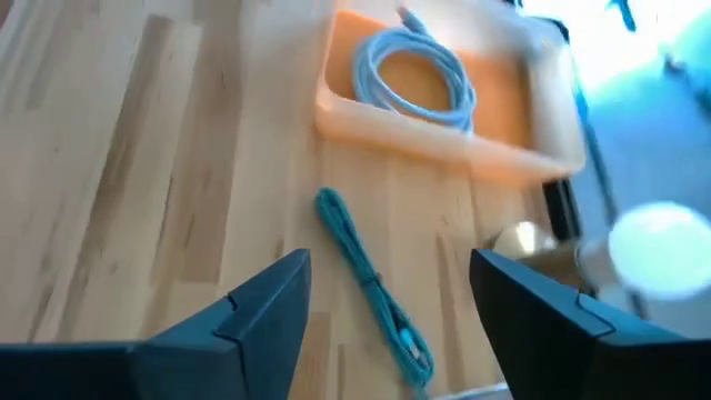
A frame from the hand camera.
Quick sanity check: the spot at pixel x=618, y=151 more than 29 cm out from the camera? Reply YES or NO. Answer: YES
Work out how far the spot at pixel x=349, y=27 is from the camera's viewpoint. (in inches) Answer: It's about 15.3 in away.
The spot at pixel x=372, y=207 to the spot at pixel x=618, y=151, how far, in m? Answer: Around 0.371 m.
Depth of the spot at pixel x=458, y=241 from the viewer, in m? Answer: I'd say 0.339 m.
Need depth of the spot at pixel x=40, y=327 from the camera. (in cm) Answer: 21.6 cm from the camera.
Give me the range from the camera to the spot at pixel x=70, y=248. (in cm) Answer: Approximately 23.5 cm.
